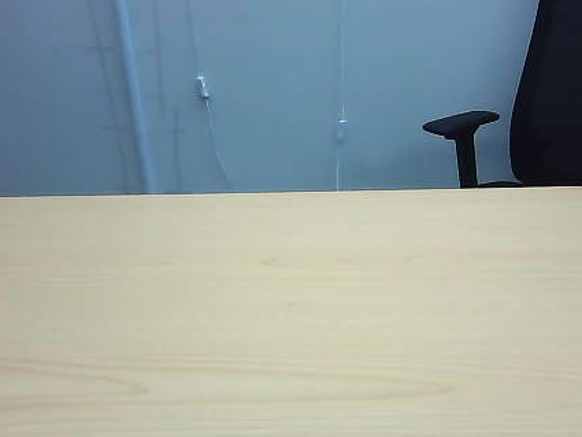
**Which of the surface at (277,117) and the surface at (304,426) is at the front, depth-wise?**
The surface at (304,426).

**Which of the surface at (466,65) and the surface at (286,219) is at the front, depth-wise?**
The surface at (286,219).

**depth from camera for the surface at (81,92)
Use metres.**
1.93 meters.

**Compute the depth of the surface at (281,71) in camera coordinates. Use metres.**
1.88 meters.

